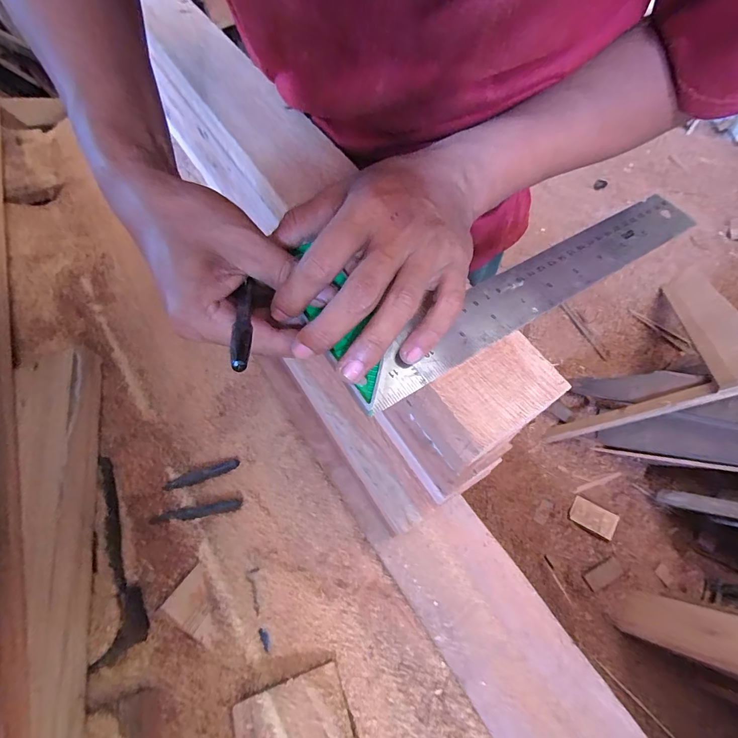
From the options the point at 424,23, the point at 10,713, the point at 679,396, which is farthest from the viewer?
the point at 679,396

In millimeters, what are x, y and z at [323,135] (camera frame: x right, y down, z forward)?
(-38, -197, 322)

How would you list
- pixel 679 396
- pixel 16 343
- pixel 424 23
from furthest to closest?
pixel 679 396, pixel 16 343, pixel 424 23

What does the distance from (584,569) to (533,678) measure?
87.1cm

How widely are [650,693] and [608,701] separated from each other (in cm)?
86.0

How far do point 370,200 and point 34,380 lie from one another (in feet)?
1.917

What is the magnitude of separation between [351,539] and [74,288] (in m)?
0.650

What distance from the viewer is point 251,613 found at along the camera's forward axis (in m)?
0.460

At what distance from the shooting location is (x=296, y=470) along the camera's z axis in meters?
0.510

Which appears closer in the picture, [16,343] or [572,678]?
[572,678]

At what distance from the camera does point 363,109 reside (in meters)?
0.275

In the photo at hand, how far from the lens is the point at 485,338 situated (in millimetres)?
223

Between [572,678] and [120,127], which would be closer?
[120,127]

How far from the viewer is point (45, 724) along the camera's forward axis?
35.7 centimetres

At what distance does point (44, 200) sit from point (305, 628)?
3.282 ft

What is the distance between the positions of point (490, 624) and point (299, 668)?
218 mm

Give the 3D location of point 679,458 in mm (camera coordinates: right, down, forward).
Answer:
(926, 266, 1134)

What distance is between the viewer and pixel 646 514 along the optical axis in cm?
121.6

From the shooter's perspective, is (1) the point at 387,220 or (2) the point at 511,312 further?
(2) the point at 511,312

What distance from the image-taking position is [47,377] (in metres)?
0.539

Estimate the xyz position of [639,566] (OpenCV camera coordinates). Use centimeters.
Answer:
(78.2, 57.0, 110.0)

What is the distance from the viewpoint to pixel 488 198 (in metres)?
0.256

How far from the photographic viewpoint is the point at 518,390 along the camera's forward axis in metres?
0.208
